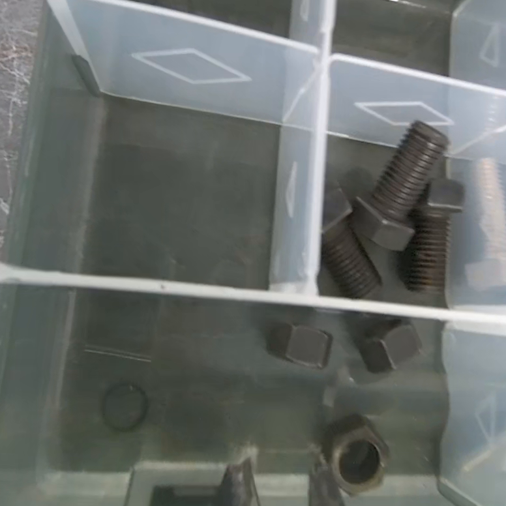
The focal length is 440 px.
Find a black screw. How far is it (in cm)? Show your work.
Location: (424, 262)
Endpoints: (419, 291), (443, 178)
Apparent size = sqrt((443 - 419)^2 + (291 - 178)^2) = 116 px
Actual size ≈ 4.1 cm
Distance = focal length * actual size / apparent size = 440 * 4.1 / 116 = 15.6 cm
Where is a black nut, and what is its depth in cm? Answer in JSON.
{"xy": [354, 449], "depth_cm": 15.8}
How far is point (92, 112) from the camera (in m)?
0.15
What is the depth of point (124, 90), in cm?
15.4
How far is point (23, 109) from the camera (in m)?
0.16
